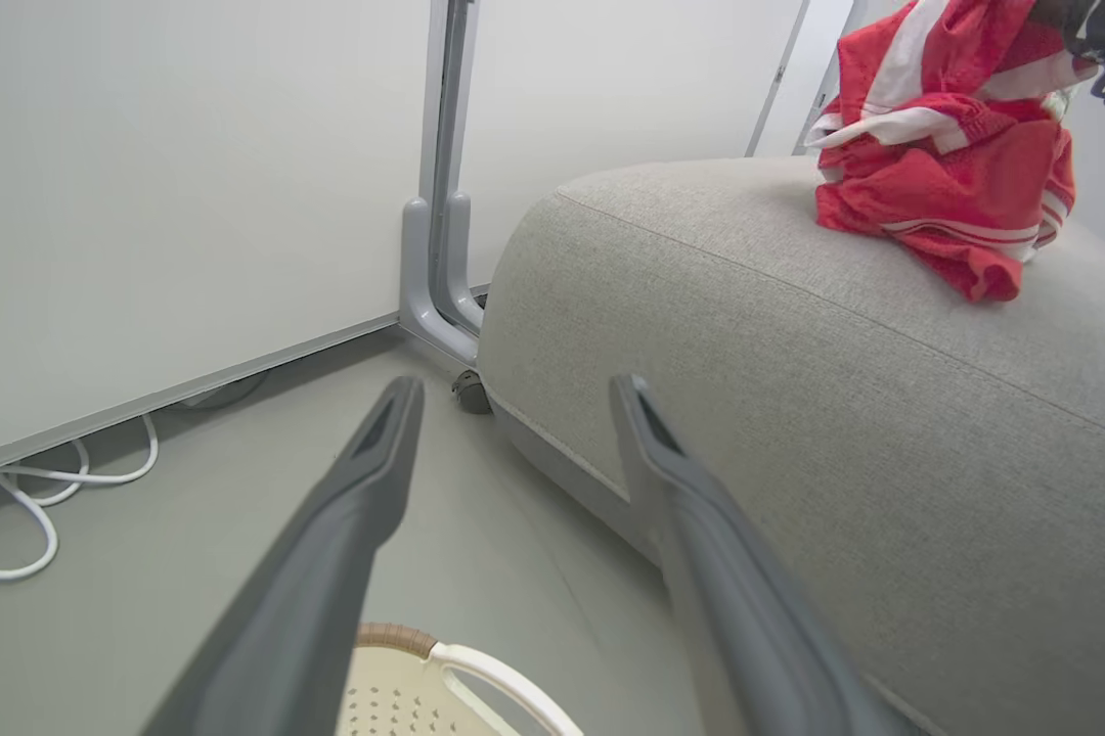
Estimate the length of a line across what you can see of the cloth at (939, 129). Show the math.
Real size ≈ 17.0 cm
Edges: (838, 97), (1071, 172)
Size in pixels = √((1071 - 838)² + (172 - 97)²) = 245 px
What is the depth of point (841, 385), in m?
0.299
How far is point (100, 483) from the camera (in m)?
0.485
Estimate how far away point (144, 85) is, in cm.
38.1
